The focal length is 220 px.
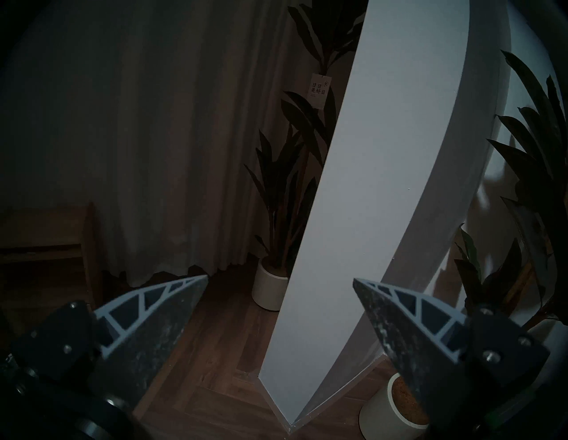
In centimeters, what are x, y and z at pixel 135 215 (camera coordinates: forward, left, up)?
(87.5, 62.2, 1.1)

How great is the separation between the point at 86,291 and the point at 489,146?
1489 millimetres

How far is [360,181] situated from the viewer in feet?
1.29

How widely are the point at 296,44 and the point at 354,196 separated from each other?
979 mm

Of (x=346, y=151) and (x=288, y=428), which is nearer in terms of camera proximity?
(x=346, y=151)

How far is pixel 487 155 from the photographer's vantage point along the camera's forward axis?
571mm

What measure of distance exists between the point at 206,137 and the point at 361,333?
91.8 centimetres

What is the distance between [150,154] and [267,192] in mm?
508

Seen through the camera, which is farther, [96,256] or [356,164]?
[96,256]

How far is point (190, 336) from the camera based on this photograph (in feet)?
2.73

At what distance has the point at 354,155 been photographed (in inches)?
15.66

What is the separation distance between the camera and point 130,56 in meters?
0.63

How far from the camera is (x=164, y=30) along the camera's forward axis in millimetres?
640

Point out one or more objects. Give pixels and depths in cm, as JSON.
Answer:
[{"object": "tall plant", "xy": [310, 129], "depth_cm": 80.1}, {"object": "small paper tag", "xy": [318, 89], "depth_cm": 80.7}]

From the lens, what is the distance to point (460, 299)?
72.7 cm

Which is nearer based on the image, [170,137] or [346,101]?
[346,101]

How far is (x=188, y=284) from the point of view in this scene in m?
0.09

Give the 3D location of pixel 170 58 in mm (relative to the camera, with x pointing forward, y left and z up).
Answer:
(701, 410, 595)
